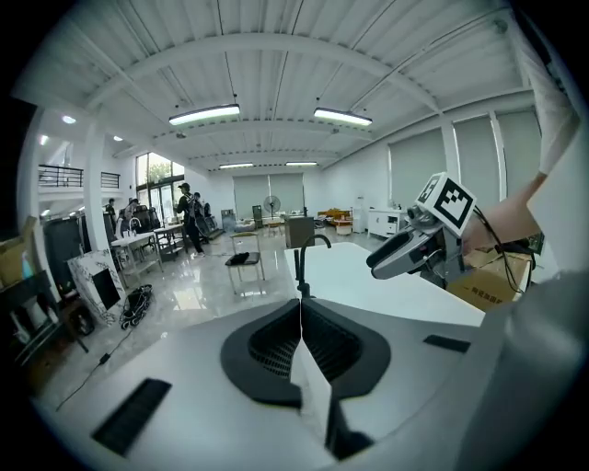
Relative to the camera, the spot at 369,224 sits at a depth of 342 cm.
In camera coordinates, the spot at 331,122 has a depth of 260 cm.
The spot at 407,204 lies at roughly 277 cm from the camera.
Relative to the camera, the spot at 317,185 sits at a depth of 476 cm.
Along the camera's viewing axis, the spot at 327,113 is 184 cm out.
